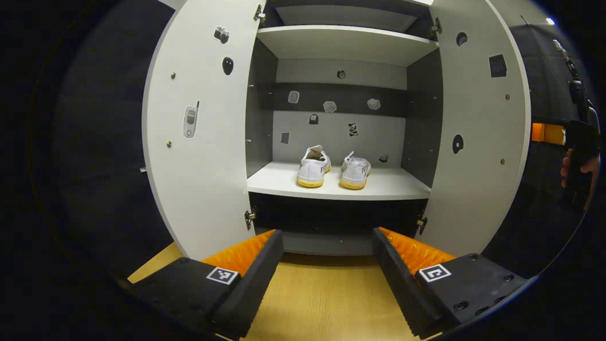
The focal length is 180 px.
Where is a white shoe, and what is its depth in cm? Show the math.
Position in the image: (316, 162)
Endpoints: (301, 160), (326, 173)
Size in the image = sqrt((326 - 301)^2 + (173 - 160)^2) = 28 px
Actual size ≈ 7.2 cm
Distance from the camera = focal length * actual size / size in the image = 180 * 7.2 / 28 = 46.3 cm
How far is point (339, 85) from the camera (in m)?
0.63
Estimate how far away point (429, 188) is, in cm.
41.2
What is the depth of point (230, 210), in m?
0.33
